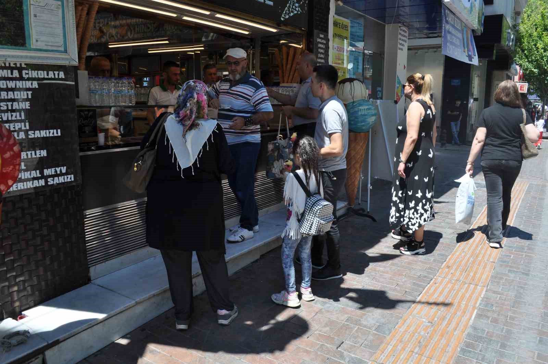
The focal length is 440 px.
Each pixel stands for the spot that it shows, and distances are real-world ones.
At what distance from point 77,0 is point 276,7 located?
2.88m

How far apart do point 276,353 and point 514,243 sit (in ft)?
13.3

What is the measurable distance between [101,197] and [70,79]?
1.04 m

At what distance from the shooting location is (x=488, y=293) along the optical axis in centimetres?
418

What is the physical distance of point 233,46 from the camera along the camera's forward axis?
24.0 feet

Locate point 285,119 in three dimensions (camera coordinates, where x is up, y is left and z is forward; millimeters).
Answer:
(919, -163, 6406)

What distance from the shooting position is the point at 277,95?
5.40 m

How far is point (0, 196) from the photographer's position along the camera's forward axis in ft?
8.50

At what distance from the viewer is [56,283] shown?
135 inches

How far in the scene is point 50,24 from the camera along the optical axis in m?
3.27

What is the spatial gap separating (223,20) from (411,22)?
5917 mm

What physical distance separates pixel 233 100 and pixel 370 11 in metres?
5.40

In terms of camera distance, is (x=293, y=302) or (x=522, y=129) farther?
(x=522, y=129)

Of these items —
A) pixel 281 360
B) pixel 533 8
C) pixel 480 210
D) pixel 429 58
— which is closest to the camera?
pixel 281 360

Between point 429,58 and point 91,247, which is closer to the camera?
point 91,247

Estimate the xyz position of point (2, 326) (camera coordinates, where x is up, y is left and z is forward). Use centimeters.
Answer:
(-98, 184, 297)

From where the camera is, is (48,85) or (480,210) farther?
(480,210)

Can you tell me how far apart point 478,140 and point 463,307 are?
2428mm

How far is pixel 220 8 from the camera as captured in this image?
505 centimetres

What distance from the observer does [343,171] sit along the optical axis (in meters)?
4.25

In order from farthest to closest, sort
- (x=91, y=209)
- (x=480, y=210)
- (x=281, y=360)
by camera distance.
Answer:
(x=480, y=210), (x=91, y=209), (x=281, y=360)

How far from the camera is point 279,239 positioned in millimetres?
5273

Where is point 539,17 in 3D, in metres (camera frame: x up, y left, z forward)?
(9.86, -15.97, 26.38)
